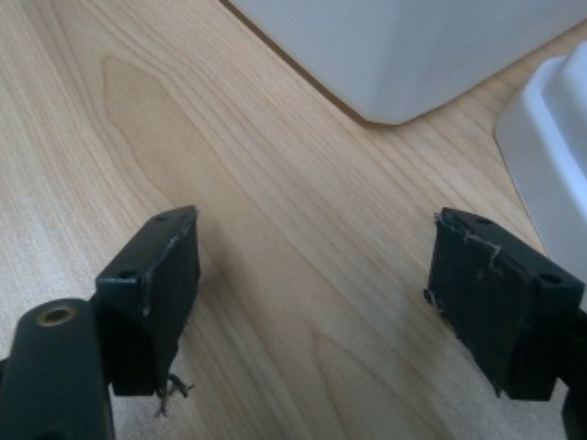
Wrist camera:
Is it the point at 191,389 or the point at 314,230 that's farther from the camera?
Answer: point at 314,230
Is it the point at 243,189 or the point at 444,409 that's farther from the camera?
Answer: point at 243,189
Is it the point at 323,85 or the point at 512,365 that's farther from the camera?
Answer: point at 323,85
